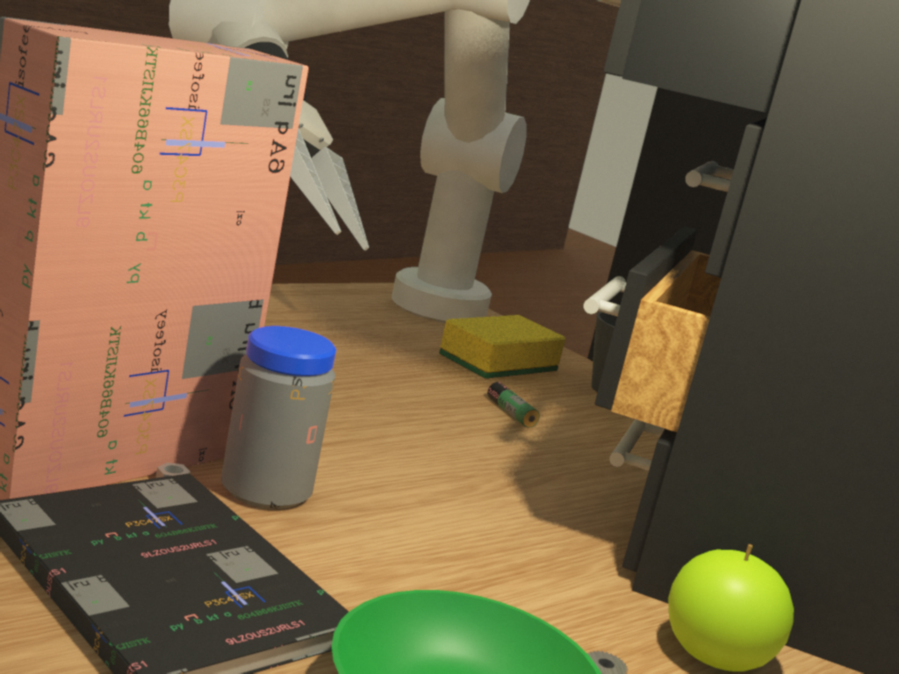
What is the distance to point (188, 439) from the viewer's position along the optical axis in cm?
80.3

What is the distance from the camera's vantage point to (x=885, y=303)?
68.2 cm

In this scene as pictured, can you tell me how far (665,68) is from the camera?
0.709 meters

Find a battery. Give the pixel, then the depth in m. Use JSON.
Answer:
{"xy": [514, 405], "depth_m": 1.040}

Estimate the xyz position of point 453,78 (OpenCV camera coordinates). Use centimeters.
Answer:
(0.4, -27.1, 120.2)

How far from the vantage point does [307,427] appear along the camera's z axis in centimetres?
76.2

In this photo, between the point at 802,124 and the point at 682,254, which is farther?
the point at 682,254

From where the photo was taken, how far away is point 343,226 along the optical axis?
5052mm

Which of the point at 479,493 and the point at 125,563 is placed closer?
the point at 125,563

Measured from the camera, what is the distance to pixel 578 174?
6.305 m

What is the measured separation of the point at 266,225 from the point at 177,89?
125 millimetres

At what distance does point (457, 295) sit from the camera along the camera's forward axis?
1289 mm

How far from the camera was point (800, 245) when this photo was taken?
2.267 feet

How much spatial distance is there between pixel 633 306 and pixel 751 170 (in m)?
0.113

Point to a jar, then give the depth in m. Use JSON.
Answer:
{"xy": [278, 417], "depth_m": 0.751}

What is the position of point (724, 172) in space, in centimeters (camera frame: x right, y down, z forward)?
(20.7, -12.4, 86.0)

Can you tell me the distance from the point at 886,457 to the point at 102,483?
19.67 inches

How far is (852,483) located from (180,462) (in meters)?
0.449

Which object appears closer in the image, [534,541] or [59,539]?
[59,539]
